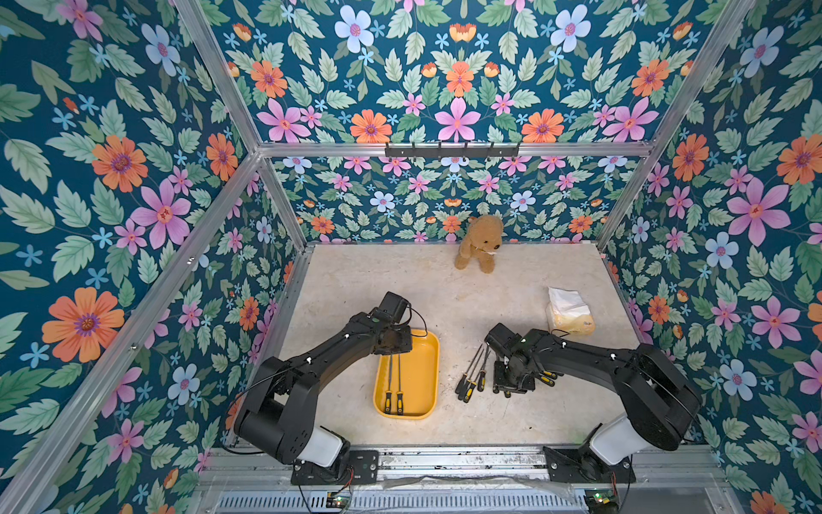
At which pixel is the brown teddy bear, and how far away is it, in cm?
(482, 241), 101.8 cm
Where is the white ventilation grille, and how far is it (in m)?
(227, 502), 0.714 m
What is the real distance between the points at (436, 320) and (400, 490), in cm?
45.9
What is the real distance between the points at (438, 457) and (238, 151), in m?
0.99
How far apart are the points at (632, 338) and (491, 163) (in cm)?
70.7
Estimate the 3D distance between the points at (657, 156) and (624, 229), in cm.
26.6
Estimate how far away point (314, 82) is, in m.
0.81
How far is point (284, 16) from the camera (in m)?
0.71
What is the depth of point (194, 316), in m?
0.74
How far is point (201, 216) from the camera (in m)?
0.75
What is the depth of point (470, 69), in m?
0.79
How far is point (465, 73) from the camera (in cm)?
80.1
